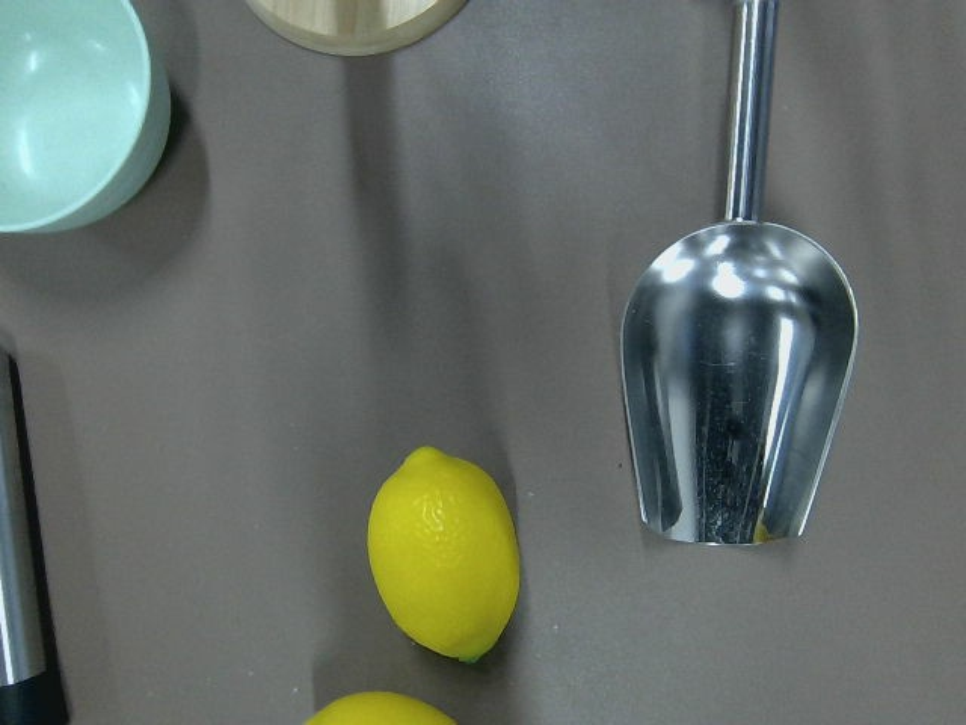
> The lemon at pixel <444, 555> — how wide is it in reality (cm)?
6.5 centimeters
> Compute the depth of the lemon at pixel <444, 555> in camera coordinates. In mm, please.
284 millimeters
